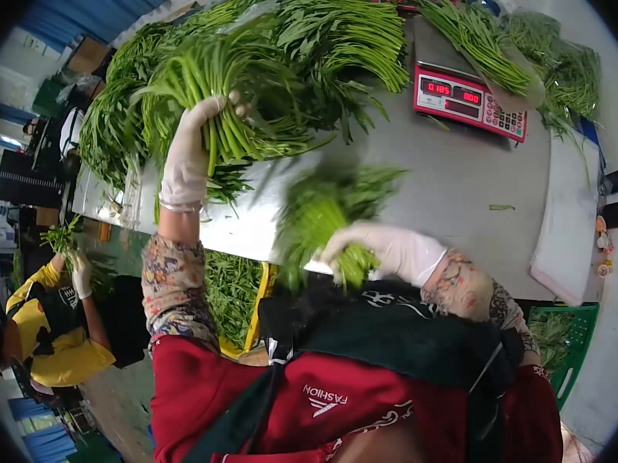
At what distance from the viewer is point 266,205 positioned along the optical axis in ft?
1.712

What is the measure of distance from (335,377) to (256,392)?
0.071m

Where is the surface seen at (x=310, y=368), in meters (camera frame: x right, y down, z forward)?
(0.001, 0.124, 0.189)

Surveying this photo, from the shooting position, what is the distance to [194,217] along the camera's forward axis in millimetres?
275

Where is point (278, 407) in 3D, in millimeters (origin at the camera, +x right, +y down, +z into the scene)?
(-26, 147, 157)

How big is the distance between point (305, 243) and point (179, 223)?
177 millimetres

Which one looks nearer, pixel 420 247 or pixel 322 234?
pixel 420 247

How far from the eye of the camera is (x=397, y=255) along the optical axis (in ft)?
0.859

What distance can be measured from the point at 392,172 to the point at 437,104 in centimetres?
19.9

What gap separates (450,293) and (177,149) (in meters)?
0.353

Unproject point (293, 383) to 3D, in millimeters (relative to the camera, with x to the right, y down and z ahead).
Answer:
(-13, 134, 178)

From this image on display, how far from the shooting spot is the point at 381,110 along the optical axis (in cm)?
48.3

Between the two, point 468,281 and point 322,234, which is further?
point 322,234

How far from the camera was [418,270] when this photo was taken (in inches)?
10.05

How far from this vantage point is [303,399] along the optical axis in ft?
0.535

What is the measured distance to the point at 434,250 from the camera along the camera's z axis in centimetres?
24.5

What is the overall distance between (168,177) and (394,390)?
0.314 meters

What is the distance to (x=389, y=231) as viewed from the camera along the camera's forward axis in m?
0.264

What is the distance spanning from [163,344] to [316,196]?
0.289 m

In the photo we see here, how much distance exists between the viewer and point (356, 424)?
135mm
